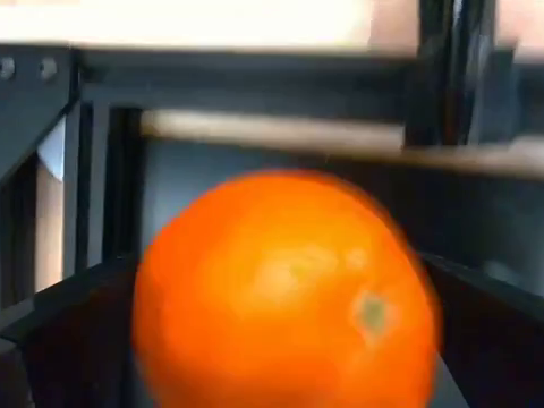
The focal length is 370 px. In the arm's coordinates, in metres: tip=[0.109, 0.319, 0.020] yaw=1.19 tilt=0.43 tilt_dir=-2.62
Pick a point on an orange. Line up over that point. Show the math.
Orange: at (285, 288)
Going straight down, the gripper lands at: (279, 271)
Gap right in the picture ≈ 0.010 m
Gap up in the picture ≈ 0.005 m, after correcting for the viewing angle (in raw pixels, the point is below the landing spot)
Picture right, in the arm's axes = (cos(yaw), sin(yaw)) = (cos(1.19), sin(1.19)) = (0.372, 0.928)
Picture up, in the arm's axes = (-sin(yaw), cos(yaw)) = (-0.928, 0.372)
Move = gap right * picture right + gap up * picture up = 0.010 * (0.372, 0.928) + 0.005 * (-0.928, 0.372) = (-0.001, 0.011) m
Target = tip + move = (0.109, 0.319) + (-0.001, 0.011) = (0.108, 0.330) m
Distance to move = sqrt((-0.001)^2 + 0.011^2) = 0.011 m
Lined up already (within 0.02 m)? 0.011 < 0.02, so yes
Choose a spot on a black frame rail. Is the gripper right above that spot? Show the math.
Black frame rail: at (255, 78)
Going straight down, the gripper lands at: (279, 271)
Gap right in the picture ≈ -0.009 m
Gap up in the picture ≈ 0.058 m
Picture right, in the arm's axes = (cos(yaw), sin(yaw)) = (cos(1.19), sin(1.19)) = (0.372, 0.928)
Picture up, in the arm's axes = (-sin(yaw), cos(yaw)) = (-0.928, 0.372)
Move = gap right * picture right + gap up * picture up = -0.009 * (0.372, 0.928) + 0.058 * (-0.928, 0.372) = (-0.057, 0.013) m
Target = tip + move = (0.109, 0.319) + (-0.057, 0.013) = (0.052, 0.332) m
Distance to move = sqrt((-0.057)^2 + 0.013^2) = 0.058 m
Lined up (within 0.02 m)? 0.058 >= 0.02, so no
